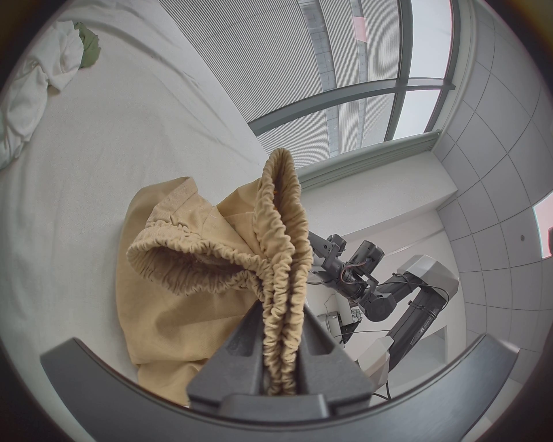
Which one is closer up, pixel 326,183 or pixel 254,115?
a: pixel 326,183
b: pixel 254,115
Answer:
b
Can you tell me whether pixel 318,148 or pixel 217,168 is closer to the camera?
a: pixel 217,168
b: pixel 318,148
Answer:
a
I'd like the distance from the camera to pixel 266,150.
a: 2.18 m
b: 5.00 m
c: 1.44 m
d: 3.30 m
Answer:
c
From pixel 388,148, how far is pixel 318,148?
a: 0.52 m
b: 0.98 m
Answer:
b
How far away from the viewer does pixel 255,167 sit?
a: 0.53 m
b: 1.35 m
c: 0.84 m
d: 0.33 m
Answer:
c
Judge whether pixel 388,148 lies more than 0.8 m away from the camera.
a: Yes
b: No
Answer:
a
